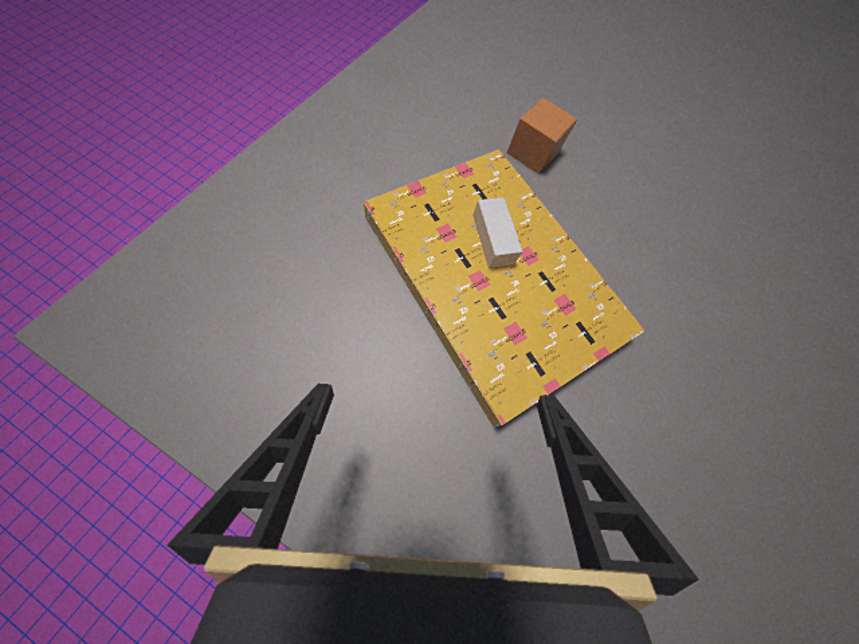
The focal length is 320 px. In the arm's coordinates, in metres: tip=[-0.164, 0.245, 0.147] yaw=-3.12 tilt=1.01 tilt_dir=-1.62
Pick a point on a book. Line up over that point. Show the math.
Book: at (502, 307)
Going straight down, the gripper lands at: (415, 416)
Offset right in the picture ≈ 0.072 m
Offset up in the picture ≈ 0.099 m
Picture right, in the arm's axes = (cos(yaw), sin(yaw)) = (cos(-3.12), sin(-3.12)) = (-1.000, -0.022)
Picture up, in the arm's axes = (-sin(yaw), cos(yaw)) = (0.022, -1.000)
Move = offset right × picture right + offset up × picture up = 0.072 × (-1.000, -0.022) + 0.099 × (0.022, -1.000) = (-0.070, -0.101) m
Goal = tip + move = (-0.164, 0.245) + (-0.070, -0.101) = (-0.234, 0.144) m
Length of the move = √((-0.070)² + (-0.101)²) = 0.123 m
Lined up already (within 0.02 m)? 0.123 ≥ 0.02, so no
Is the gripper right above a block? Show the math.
Block: at (497, 232)
Going straight down, the gripper lands at: (415, 416)
Offset right in the picture ≈ 0.062 m
Offset up in the picture ≈ 0.164 m
Picture right, in the arm's axes = (cos(yaw), sin(yaw)) = (cos(-3.12), sin(-3.12)) = (-1.000, -0.022)
Picture up, in the arm's axes = (-sin(yaw), cos(yaw)) = (0.022, -1.000)
Move = offset right × picture right + offset up × picture up = 0.062 × (-1.000, -0.022) + 0.164 × (0.022, -1.000) = (-0.058, -0.165) m
Goal = tip + move = (-0.164, 0.245) + (-0.058, -0.165) = (-0.222, 0.080) m
Length of the move = √((-0.058)² + (-0.165)²) = 0.175 m
Lined up (within 0.02 m)? 0.175 ≥ 0.02, so no
